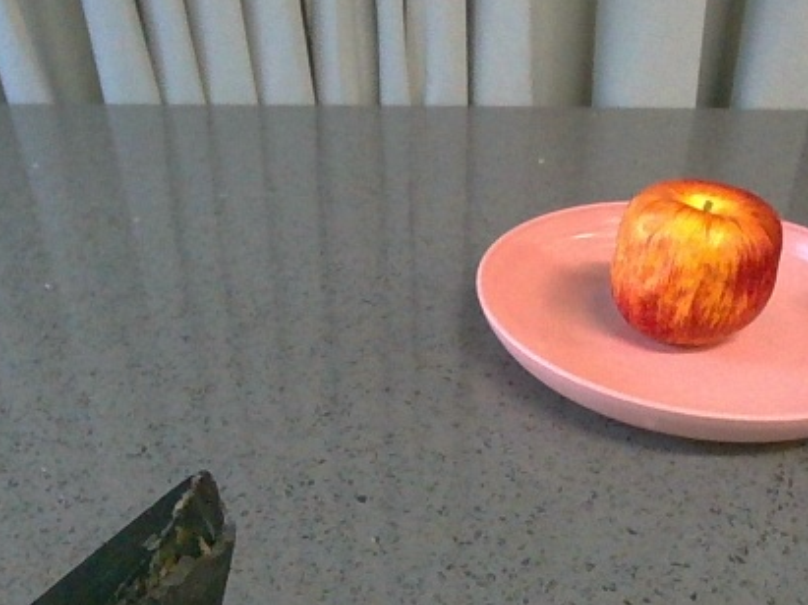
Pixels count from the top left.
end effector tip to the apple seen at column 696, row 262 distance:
225 mm
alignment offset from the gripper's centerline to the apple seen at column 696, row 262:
82 mm right; 65 mm down
